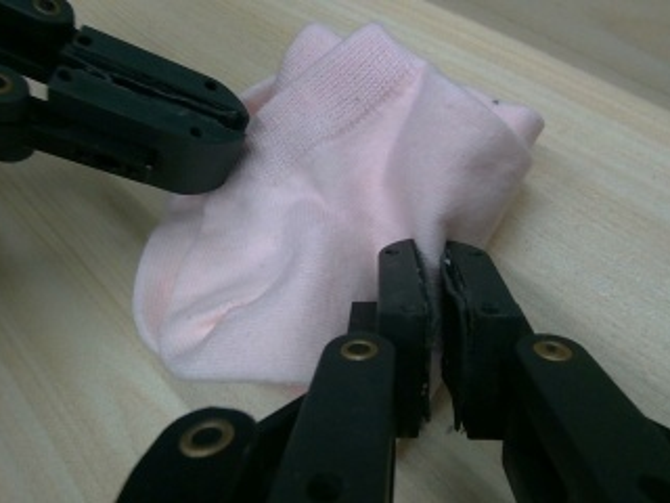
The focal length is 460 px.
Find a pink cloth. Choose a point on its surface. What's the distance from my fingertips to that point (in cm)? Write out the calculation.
Where the fingertips would meet: at (426, 277), depth ~ 11.2 cm
Pink cloth: at (386, 156), depth ~ 9.8 cm
Ahead = object depth - fingertip depth = 9.8 - 11.2 = -1.4 cm
Right of the fingertips ~ -1.0 cm
Down from the fingertips ~ -2.7 cm
Total distance = sqrt(ahead**2 + right**2 + down**2) = sqrt((-1.4)**2 + (-1.0)**2 + (-2.7)**2) = 3.2 cm
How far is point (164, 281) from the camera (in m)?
0.101
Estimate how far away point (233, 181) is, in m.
0.105
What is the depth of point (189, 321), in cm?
9.5
